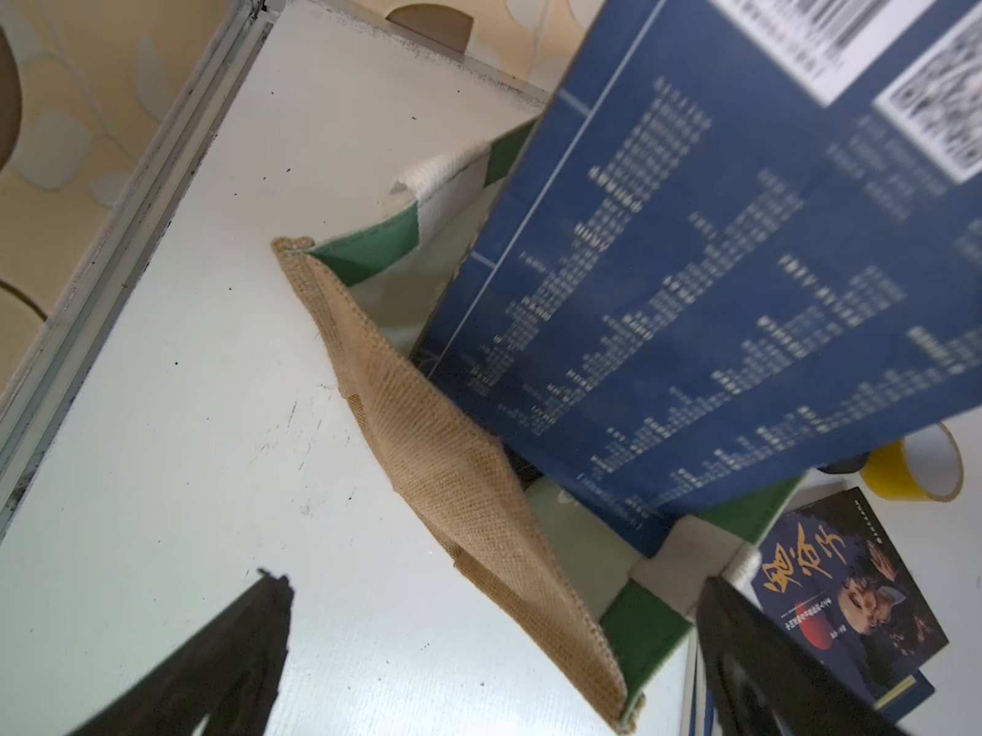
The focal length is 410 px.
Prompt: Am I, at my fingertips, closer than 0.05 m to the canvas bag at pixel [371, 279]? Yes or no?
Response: no

